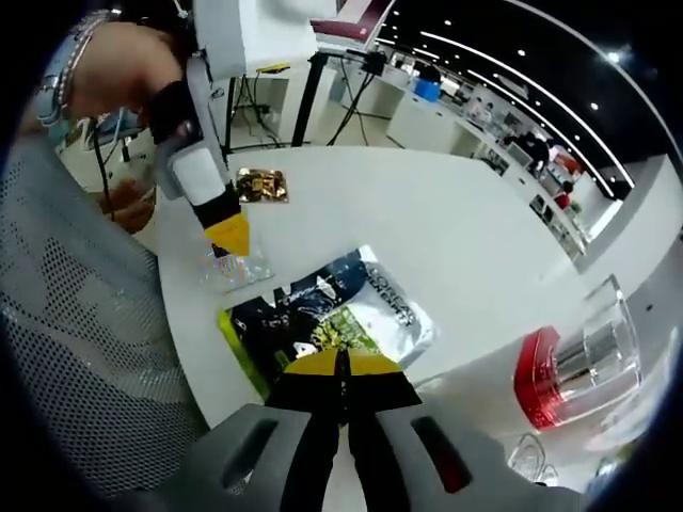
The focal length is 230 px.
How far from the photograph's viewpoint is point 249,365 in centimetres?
13.3

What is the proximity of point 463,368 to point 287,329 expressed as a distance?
0.122 metres

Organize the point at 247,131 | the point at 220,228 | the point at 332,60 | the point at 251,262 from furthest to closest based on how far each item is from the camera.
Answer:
the point at 332,60
the point at 247,131
the point at 251,262
the point at 220,228

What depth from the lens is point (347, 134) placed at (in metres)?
2.333

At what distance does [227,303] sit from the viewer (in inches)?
6.20

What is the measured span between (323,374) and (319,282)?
11.5 centimetres

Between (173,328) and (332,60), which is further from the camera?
(332,60)

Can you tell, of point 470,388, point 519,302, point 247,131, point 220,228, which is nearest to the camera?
point 470,388

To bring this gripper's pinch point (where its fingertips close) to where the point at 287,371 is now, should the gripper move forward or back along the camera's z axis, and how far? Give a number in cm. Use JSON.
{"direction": "back", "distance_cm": 4.6}

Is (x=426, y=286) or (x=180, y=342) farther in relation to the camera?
(x=426, y=286)

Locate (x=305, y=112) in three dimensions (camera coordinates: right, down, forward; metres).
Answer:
(-0.111, -0.405, 0.563)

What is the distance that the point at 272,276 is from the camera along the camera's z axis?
0.186 metres

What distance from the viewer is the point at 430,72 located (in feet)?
9.276

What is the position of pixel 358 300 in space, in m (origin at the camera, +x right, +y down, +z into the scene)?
(0.012, 0.042, 0.192)

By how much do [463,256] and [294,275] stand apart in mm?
238

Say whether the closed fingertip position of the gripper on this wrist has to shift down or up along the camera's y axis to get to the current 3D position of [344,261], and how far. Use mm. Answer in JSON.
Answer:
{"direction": "up", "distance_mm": 45}

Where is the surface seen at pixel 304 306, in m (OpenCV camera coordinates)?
(-0.031, 0.044, 0.174)

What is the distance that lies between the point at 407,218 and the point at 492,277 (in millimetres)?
164

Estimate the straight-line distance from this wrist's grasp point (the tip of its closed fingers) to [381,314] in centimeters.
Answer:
6.6

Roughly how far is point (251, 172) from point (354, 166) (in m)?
0.168

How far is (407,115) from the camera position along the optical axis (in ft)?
7.776

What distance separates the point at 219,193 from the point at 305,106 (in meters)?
0.592

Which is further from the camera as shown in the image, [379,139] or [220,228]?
[379,139]

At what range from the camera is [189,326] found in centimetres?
13.4

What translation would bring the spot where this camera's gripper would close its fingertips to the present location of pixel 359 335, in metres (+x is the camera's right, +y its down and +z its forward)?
(0.001, 0.012, 0.043)

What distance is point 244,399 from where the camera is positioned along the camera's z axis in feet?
0.385

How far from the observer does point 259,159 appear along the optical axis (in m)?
0.290
